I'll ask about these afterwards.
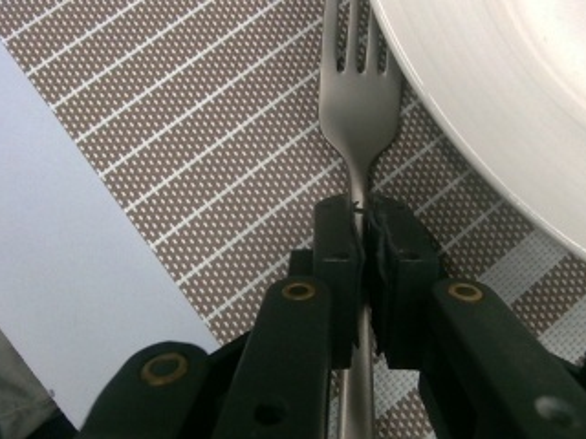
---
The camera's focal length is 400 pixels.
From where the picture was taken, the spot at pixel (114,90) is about 12.1 cm away.
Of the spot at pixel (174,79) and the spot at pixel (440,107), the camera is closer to the spot at pixel (440,107).
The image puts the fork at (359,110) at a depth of 9.8 cm.
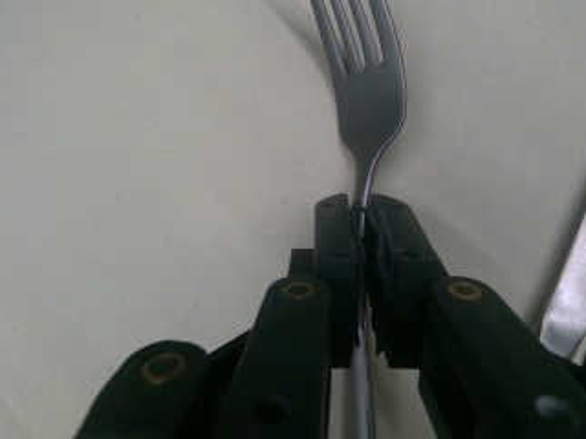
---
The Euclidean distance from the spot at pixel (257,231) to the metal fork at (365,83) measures 5.2 cm.
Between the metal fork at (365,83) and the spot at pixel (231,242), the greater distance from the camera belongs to the spot at pixel (231,242).
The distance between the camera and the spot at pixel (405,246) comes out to 7.8 cm.
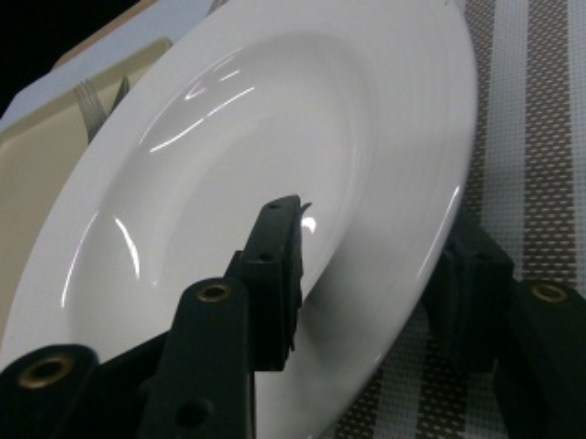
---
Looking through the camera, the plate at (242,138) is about 19.2 cm away.
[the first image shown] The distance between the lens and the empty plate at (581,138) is 8.4 cm.
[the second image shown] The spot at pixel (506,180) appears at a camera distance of 10.8 cm.
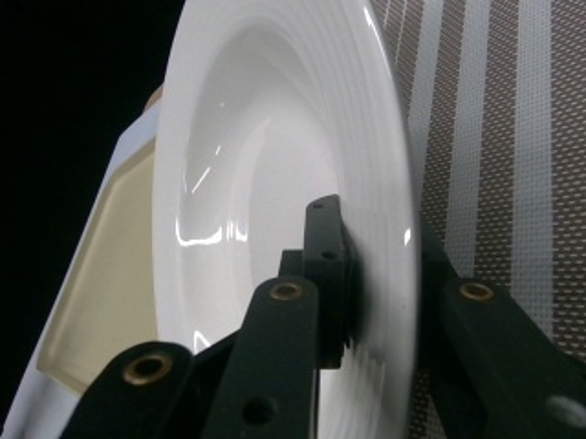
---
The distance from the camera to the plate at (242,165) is 21.5 cm.
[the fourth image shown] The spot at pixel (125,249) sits 42.9 cm from the camera.
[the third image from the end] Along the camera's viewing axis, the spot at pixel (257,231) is 12.1 cm out.
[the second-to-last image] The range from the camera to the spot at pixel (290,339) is 7.9 cm.
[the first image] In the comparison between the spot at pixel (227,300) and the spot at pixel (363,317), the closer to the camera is the spot at pixel (363,317).
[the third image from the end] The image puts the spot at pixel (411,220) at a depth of 8.7 cm.
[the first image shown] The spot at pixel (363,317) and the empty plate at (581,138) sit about 6.4 cm from each other.
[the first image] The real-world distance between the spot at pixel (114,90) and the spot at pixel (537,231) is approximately 13.0 cm.
